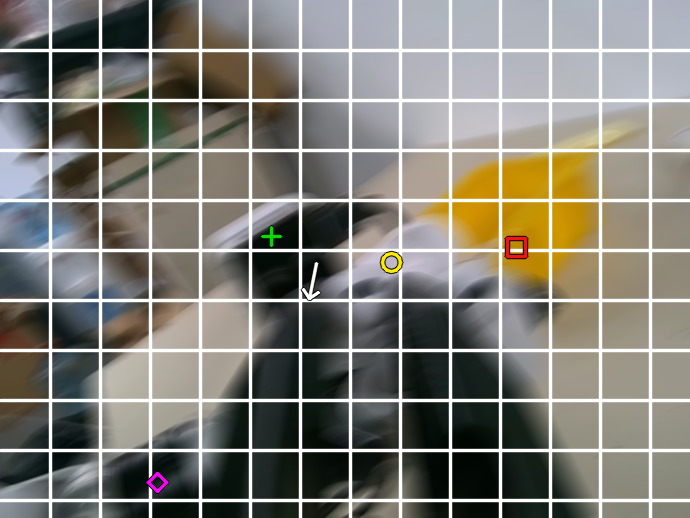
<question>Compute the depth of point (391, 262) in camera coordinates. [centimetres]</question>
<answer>11.5 centimetres</answer>
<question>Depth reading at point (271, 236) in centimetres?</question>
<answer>18.0 centimetres</answer>
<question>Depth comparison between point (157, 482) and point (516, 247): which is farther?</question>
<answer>point (516, 247)</answer>
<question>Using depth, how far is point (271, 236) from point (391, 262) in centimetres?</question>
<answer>7.8 centimetres</answer>
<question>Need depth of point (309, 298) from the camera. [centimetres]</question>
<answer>8.5 centimetres</answer>
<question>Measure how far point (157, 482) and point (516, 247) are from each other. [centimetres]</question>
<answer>28.3 centimetres</answer>
